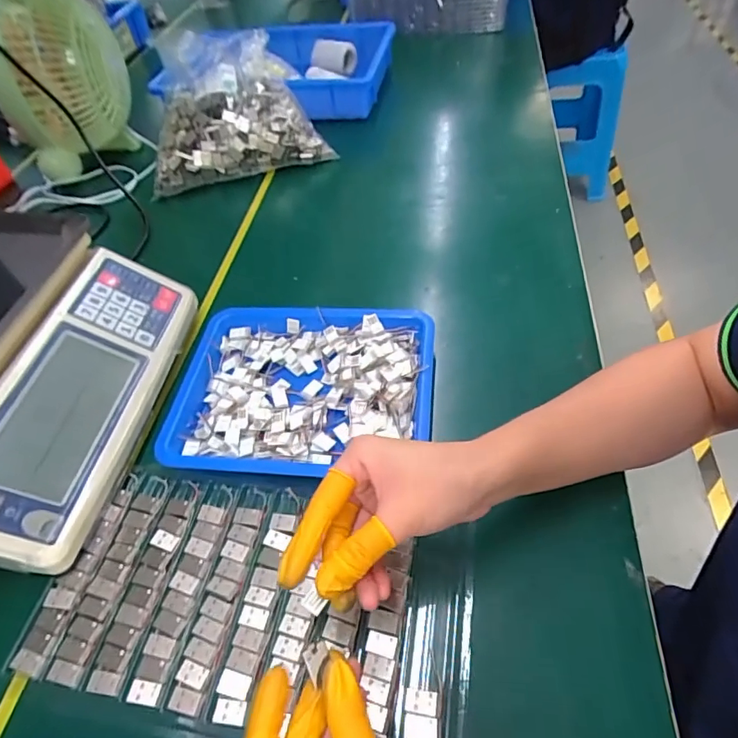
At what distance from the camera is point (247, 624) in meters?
0.313

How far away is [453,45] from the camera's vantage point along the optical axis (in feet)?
3.070

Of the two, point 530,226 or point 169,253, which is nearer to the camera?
point 530,226

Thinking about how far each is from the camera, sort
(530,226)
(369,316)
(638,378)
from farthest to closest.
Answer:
1. (530,226)
2. (369,316)
3. (638,378)

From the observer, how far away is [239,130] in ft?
2.094

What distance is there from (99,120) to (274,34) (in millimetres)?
368

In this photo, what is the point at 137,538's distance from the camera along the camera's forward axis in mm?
357

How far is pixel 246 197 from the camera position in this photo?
696 millimetres

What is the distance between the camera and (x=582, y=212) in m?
1.786

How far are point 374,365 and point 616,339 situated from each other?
158.8 centimetres

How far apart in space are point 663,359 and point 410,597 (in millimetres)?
248

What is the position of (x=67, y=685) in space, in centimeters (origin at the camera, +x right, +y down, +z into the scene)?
(-18.9, 19.8, 30.2)

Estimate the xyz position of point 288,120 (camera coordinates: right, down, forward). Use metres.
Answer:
(-0.111, -0.342, 0.666)

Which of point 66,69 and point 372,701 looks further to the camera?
point 66,69

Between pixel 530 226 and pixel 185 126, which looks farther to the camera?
pixel 185 126

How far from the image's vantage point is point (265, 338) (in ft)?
1.555

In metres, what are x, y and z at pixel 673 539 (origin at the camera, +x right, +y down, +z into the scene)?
(0.652, 0.365, 1.035)

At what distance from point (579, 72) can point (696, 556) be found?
138.4cm

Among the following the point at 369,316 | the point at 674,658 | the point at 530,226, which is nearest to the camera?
the point at 674,658

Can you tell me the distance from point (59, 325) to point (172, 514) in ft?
0.616

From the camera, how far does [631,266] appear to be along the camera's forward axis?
167.8cm

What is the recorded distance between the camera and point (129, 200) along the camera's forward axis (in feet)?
2.105

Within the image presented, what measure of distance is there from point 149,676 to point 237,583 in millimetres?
71
